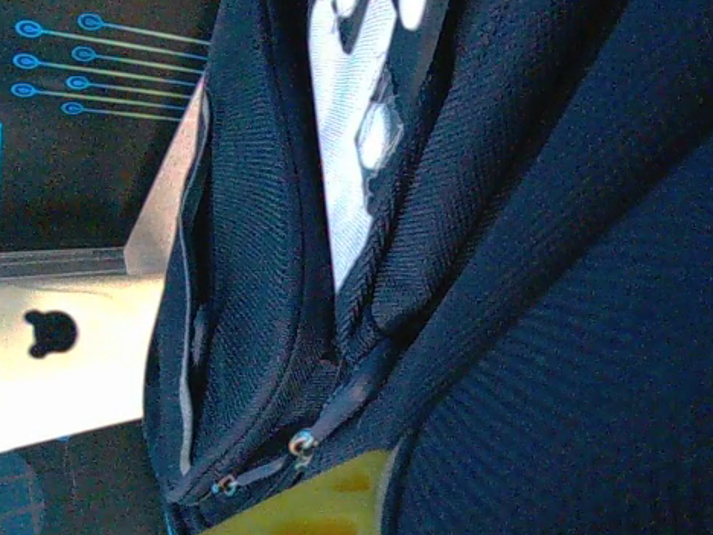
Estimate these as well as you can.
[INFO] point (377, 108) camera range (centimeters): 15.3
[INFO] distance point (86, 427) to point (2, 128) (centimeters): 28.3
[INFO] point (37, 526) camera range (centimeters): 70.2
[INFO] point (645, 267) depth estimate (centimeters): 6.1
[INFO] point (110, 491) rearward offset from point (86, 427) (centimeters): 17.0
